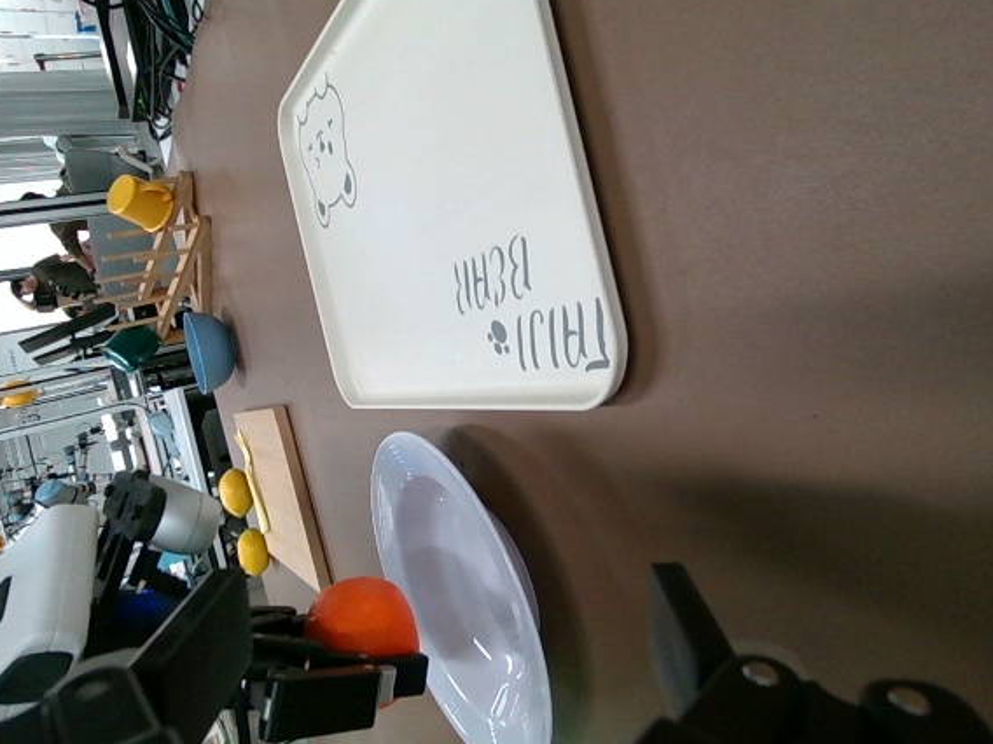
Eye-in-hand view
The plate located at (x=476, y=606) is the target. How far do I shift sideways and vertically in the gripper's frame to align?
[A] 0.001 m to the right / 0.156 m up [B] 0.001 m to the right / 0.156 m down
[B] 0.001 m to the right / 0.156 m down

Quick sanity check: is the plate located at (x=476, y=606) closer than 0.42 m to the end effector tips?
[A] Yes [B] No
[A] Yes

